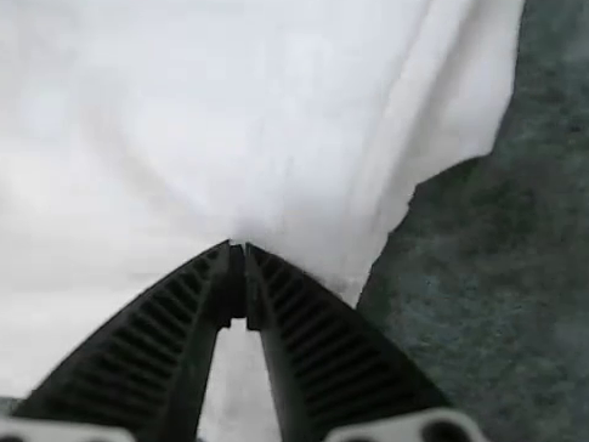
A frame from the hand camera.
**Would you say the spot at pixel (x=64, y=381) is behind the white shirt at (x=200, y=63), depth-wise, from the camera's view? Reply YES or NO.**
NO

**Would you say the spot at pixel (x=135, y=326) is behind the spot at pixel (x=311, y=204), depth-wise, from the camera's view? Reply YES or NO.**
NO

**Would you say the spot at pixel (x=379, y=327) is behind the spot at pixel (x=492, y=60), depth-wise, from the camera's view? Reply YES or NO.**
YES

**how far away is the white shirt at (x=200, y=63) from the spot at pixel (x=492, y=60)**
roughly 2.3 in

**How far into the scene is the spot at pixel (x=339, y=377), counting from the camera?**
That's 3.6 in.

